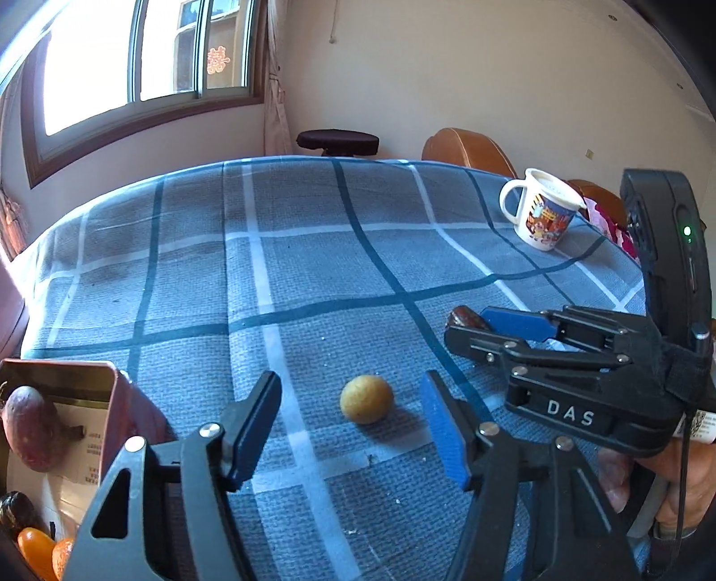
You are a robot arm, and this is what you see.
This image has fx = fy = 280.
Compared with pixel column 206, row 330, is the stool @ column 338, row 141 farther from the camera?
Yes

The dark fruit @ column 463, row 318 — depth? Answer in a sentence.
The camera's distance to the dark fruit @ column 463, row 318 comes out to 166 mm.

How far does the small yellow fruit @ column 367, row 399 lie from the point of view of this shot? Answer in a sentence.
Measured from the camera, the small yellow fruit @ column 367, row 399 is 127 mm away.

